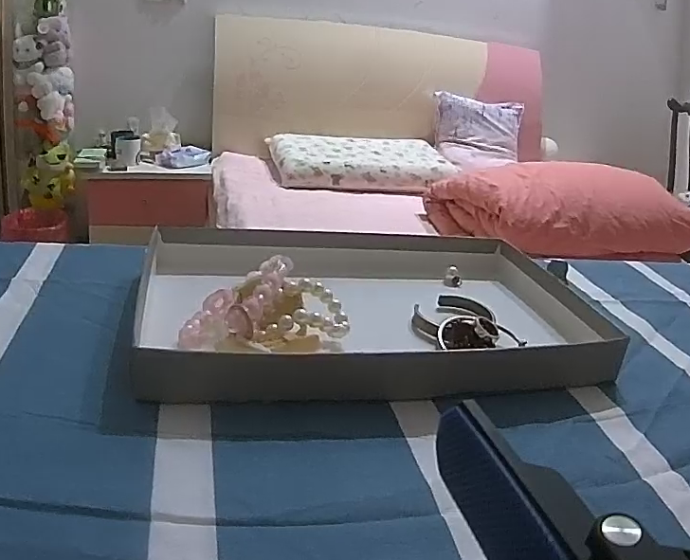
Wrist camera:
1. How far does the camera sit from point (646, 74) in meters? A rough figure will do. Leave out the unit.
2.7
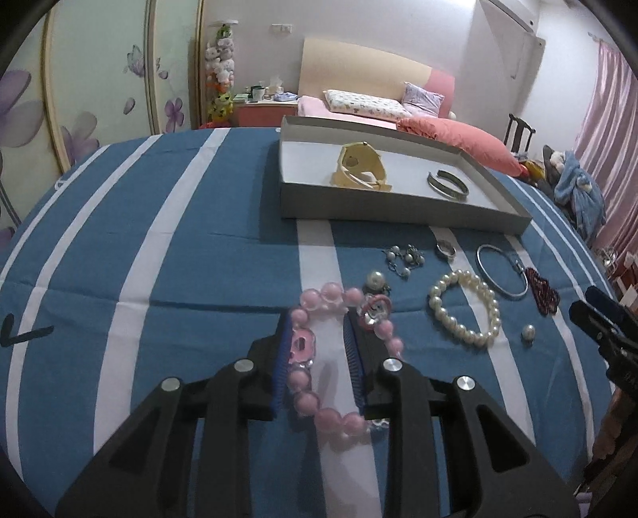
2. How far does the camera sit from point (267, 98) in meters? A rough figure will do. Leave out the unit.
1.6
